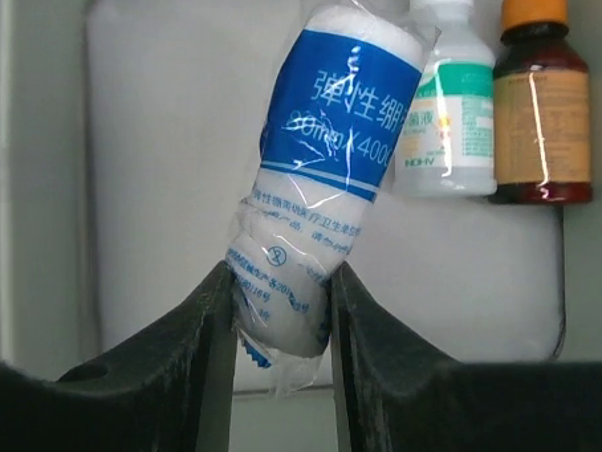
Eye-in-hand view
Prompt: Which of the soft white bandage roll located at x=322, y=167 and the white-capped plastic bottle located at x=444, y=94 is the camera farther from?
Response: The white-capped plastic bottle.

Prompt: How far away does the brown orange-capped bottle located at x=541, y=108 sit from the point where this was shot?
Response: 22.0 centimetres.

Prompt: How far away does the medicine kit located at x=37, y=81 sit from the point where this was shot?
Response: 19.6 centimetres.

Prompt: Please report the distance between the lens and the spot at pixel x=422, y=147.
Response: 22.2 centimetres.

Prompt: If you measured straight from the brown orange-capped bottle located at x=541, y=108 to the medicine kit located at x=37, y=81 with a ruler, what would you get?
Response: 20.6 centimetres.

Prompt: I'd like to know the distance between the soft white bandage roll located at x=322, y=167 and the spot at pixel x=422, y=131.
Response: 11.9 centimetres.

